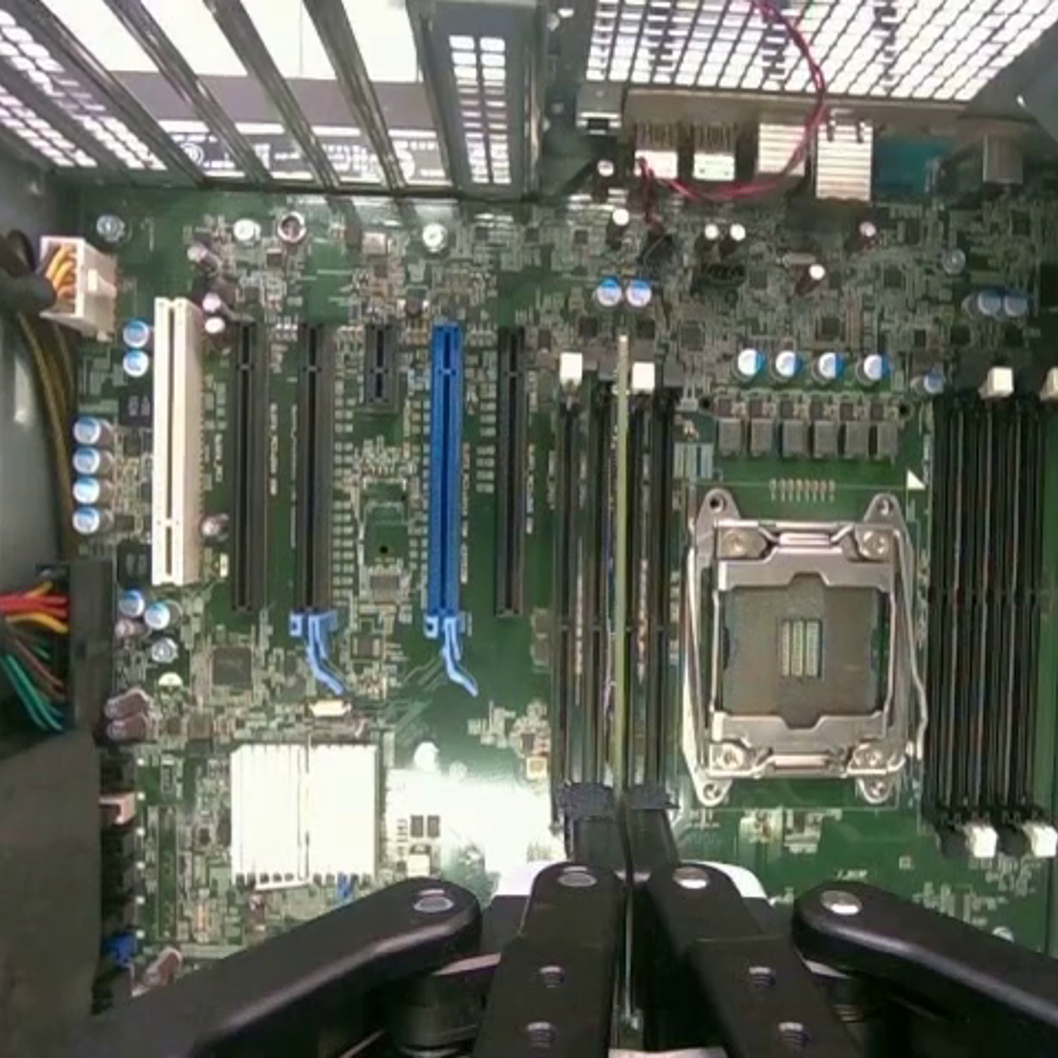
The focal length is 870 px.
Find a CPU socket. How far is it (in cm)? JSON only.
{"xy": [799, 649], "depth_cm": 28.2}
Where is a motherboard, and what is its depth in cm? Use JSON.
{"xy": [490, 508], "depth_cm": 27.7}
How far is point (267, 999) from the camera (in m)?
0.079
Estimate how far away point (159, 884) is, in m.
0.274
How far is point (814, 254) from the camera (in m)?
0.283
